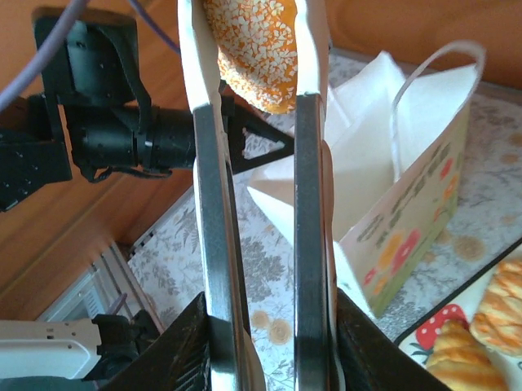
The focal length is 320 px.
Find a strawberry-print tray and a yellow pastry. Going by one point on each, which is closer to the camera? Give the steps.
Strawberry-print tray: pixel (416, 341), depth ≈ 41.1 cm
Yellow pastry: pixel (495, 326), depth ≈ 35.8 cm
Compare the depths: 35.8 < 41.1
Answer: yellow pastry
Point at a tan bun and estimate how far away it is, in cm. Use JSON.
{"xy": [253, 30], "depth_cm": 11.2}
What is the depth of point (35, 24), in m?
0.202
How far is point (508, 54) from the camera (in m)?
0.524
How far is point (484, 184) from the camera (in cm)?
48.2
